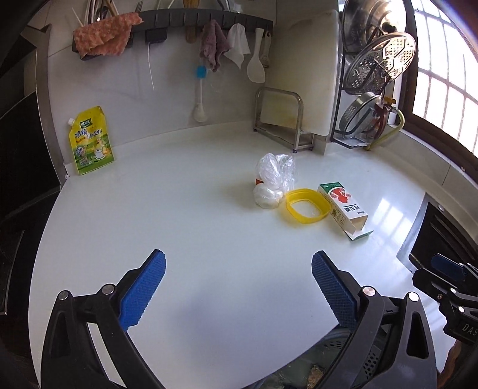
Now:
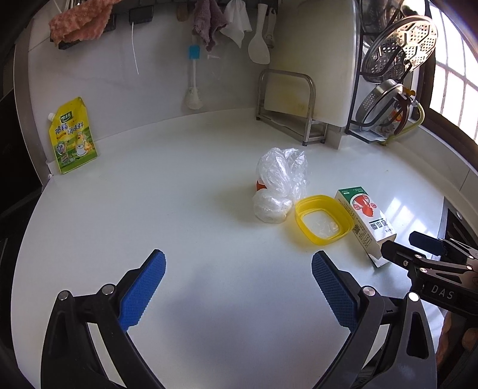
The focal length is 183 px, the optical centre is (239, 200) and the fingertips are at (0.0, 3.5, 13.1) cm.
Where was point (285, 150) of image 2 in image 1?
[277, 155]
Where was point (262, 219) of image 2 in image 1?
[260, 205]
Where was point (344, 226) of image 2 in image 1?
[324, 210]
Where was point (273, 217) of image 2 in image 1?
[269, 203]
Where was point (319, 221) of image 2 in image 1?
[304, 207]
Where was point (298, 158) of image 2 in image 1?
[287, 161]
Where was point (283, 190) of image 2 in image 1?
[275, 183]
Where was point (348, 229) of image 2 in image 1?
[327, 213]
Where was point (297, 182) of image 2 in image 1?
[287, 178]
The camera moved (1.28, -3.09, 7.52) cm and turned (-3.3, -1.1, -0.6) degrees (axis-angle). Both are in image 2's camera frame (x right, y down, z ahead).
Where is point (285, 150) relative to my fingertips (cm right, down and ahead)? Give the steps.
Same point in image 1: (277, 155)
Lens distortion: small
With the camera's turn undone = (277, 155) rotated by (3.3, 1.1, 0.6) degrees = (282, 144)
Disparity in y = 144 − 150 = -6 px, too small to triangulate
Depth by eye ≈ 26.4 cm
Right of the camera ≈ 7.0 cm
Down from the camera ≈ -7.5 cm
From the fingertips = (right, down, depth) − fingertips = (7.0, -7.5, 26.4) − (0.0, 3.5, 13.1) = (7.0, -11.0, 13.3) cm
Between the fingers? no
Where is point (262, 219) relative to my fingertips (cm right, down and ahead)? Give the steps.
Same point in image 1: (260, 205)
Lens distortion: small
With the camera's turn undone = (260, 205) rotated by (3.3, 1.1, 0.6) degrees = (264, 195)
Disparity in y = 195 − 219 = -24 px
Pixels from centre = 195 − 200 = -5 px
Depth = (focal length × move down − pixels from centre × move ahead) / disparity = (183 × (-3.09) − (-5) × 7.52) / (-24) = (-565.47 − (-37.6)) / (-24) = -527.87 / (-24) = 22.0 cm
Right of the camera = (x − centre x) × depth / focal length = (262 − 239) × 22.0 / 183 = 2.8 cm
Down from the camera = (y − centre y) × depth / focal length = (219 − 200) × 22.0 / 183 = 2.3 cm
From the fingertips = (right, down, depth) − fingertips = (2.8, 2.3, 22.0) − (0.0, 3.5, 13.1) = (2.8, -1.2, 8.9) cm
Between the fingers? no
